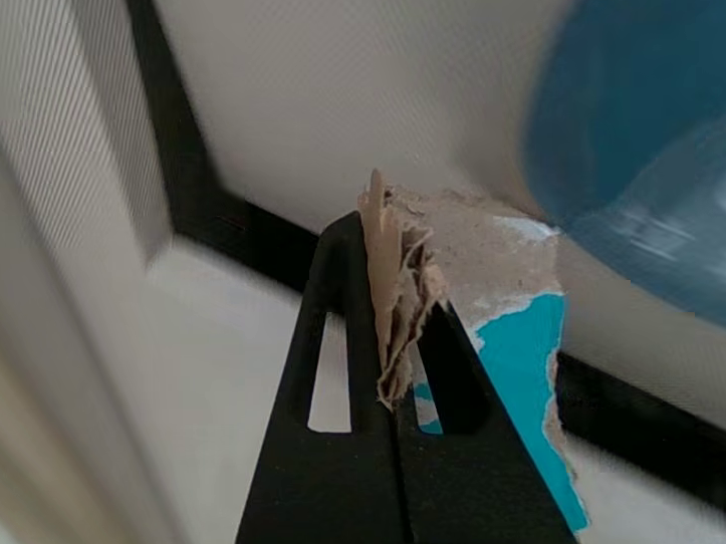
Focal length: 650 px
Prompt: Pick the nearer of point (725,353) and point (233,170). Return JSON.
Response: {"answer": "point (725,353)"}

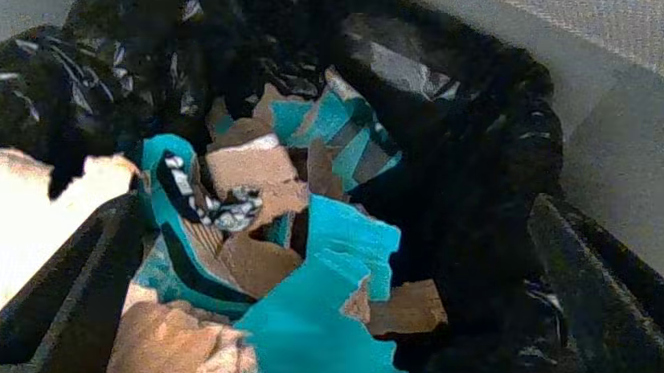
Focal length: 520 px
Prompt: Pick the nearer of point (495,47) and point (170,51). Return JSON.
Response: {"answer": "point (170,51)"}

